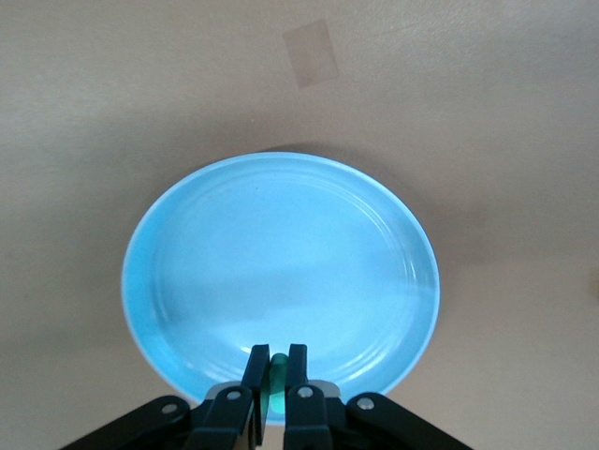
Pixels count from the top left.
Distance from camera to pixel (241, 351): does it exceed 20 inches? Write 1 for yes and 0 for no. 0
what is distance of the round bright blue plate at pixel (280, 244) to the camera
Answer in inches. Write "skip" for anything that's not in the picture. 9.2 inches
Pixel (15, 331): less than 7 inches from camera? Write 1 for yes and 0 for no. 0
